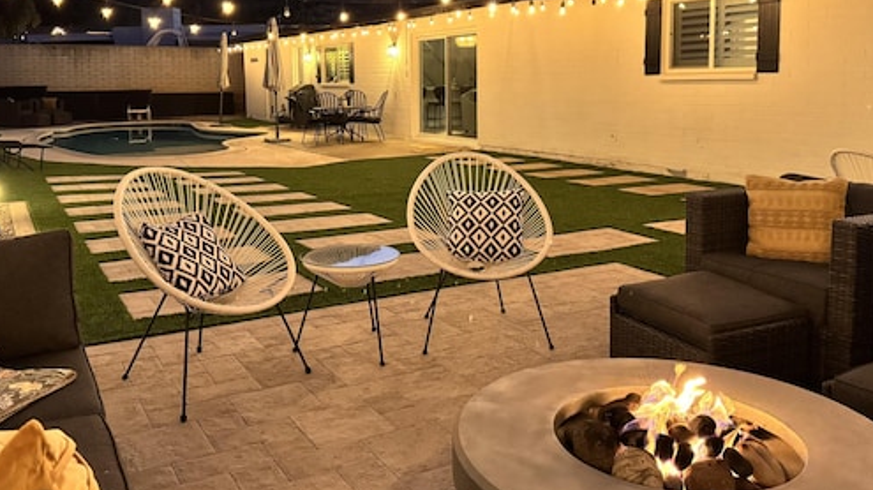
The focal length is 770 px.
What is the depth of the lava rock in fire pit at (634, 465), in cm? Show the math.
Edges: (611, 466), (663, 479)
Real size ≈ 11.2 cm
Size in the image = √((663 − 611)² + (479 − 466)²) = 54 px
Distance from the camera = focal length × real size / size in the image = 770 × 11.2 / 54 = 159.7 cm
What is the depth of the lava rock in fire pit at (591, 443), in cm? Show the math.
Edges: (558, 427), (615, 456)
Real size ≈ 14.3 cm
Size in the image = √((615 − 558)² + (456 − 427)²) = 64 px
Distance from the camera = focal length × real size / size in the image = 770 × 14.3 / 64 = 172.0 cm
